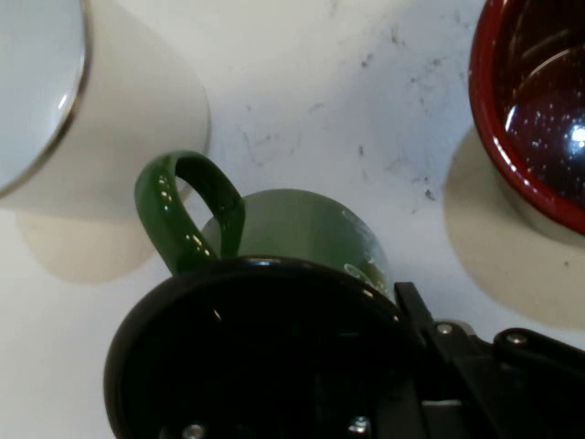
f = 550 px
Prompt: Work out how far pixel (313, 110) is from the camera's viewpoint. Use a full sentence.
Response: From the viewpoint of this photo, pixel (313, 110) is 26 cm away.

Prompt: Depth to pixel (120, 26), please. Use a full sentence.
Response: The distance between the lens and pixel (120, 26) is 21 cm.

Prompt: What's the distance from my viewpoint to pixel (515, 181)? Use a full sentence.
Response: From the viewpoint of this photo, pixel (515, 181) is 14 cm away.

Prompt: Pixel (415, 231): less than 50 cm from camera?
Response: yes

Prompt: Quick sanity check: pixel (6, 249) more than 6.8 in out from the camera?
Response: yes

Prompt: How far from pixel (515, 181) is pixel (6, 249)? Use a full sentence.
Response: Measured point to point, pixel (6, 249) and pixel (515, 181) are 28 cm apart.

